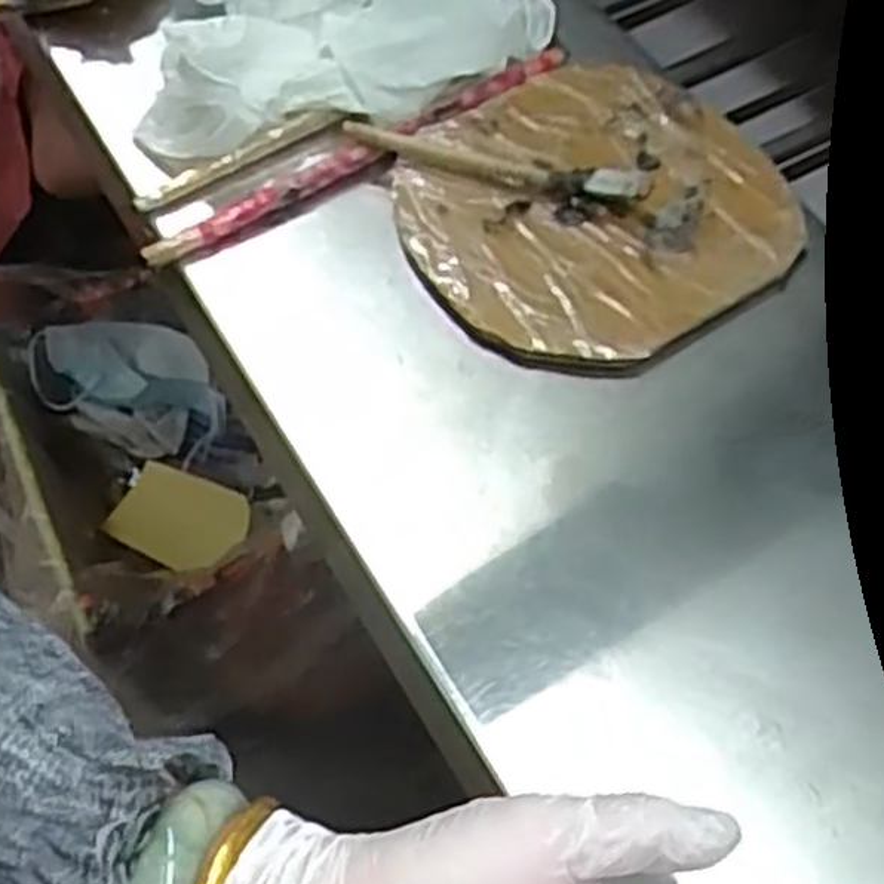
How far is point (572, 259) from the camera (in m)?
0.449
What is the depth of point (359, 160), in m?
0.469
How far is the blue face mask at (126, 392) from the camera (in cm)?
92.6
